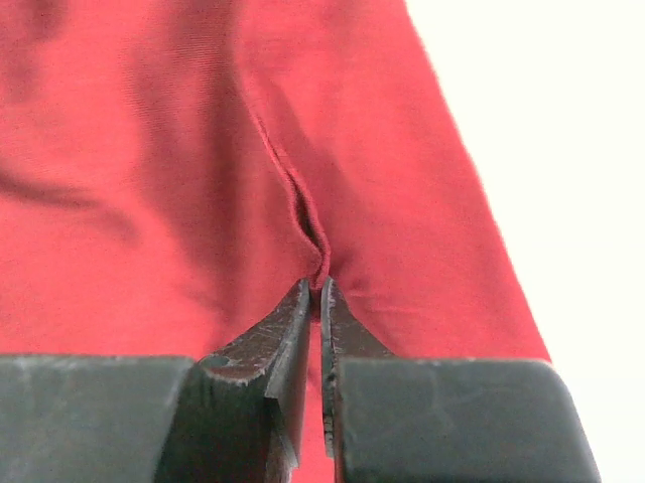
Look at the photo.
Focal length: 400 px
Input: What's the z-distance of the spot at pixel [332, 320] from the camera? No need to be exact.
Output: Approximately 10 cm.
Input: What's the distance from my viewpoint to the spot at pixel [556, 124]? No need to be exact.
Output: It's roughly 20 cm from the lens.
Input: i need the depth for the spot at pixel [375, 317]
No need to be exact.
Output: About 21 cm.
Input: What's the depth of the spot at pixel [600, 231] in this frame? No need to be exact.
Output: 23 cm from the camera.
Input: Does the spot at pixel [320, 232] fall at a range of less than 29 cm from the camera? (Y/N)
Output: Y
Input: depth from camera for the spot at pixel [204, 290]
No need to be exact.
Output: About 18 cm from the camera.
